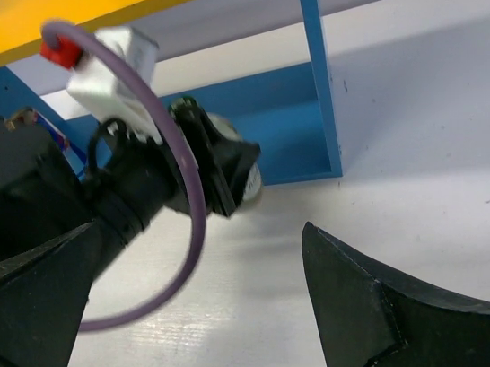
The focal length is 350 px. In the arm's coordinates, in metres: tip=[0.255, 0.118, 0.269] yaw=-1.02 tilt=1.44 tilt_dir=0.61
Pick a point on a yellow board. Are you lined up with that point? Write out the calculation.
Yellow board: at (0, 34)
Going straight down, the gripper lands at: (311, 335)
Offset right in the image ≈ -0.204 m
Offset up in the image ≈ 0.228 m
Image right, in the arm's axes = (cos(yaw), sin(yaw)) = (cos(-1.02), sin(-1.02)) = (0.523, -0.852)
Image up, in the arm's axes = (-sin(yaw), cos(yaw)) = (0.852, 0.523)
Move = offset right * image right + offset up * image up = -0.204 * (0.523, -0.852) + 0.228 * (0.852, 0.523) = (0.088, 0.293) m
Goal = tip + move = (0.255, 0.118) + (0.088, 0.293) = (0.343, 0.411) m
Length of the move = sqrt(0.088^2 + 0.293^2) = 0.306 m
Lined up (within 0.02 m)? 0.306 >= 0.02, so no
